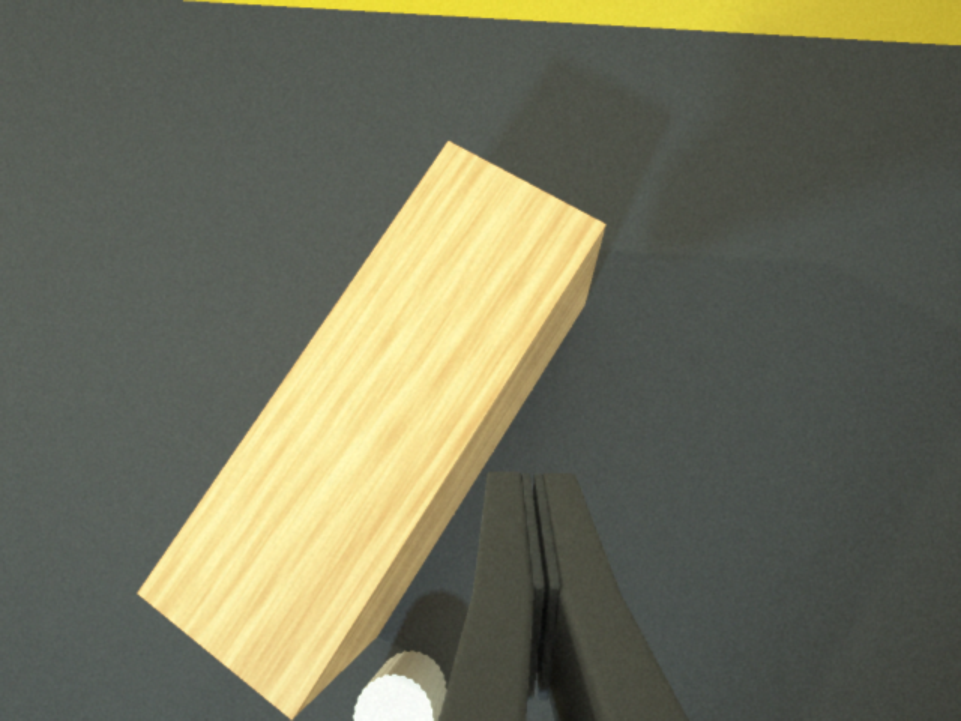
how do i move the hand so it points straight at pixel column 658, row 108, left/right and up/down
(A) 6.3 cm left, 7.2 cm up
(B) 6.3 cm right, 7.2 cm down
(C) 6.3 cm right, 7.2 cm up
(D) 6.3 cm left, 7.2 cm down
C
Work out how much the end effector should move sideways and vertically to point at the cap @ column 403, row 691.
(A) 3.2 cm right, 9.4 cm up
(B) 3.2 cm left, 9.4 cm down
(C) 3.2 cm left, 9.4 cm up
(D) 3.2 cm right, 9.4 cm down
B
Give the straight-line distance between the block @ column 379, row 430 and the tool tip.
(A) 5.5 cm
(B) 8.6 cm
A
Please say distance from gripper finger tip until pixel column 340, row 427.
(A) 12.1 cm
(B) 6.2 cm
B
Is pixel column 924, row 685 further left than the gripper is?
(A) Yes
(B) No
B
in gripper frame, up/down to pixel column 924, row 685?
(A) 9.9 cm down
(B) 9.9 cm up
A
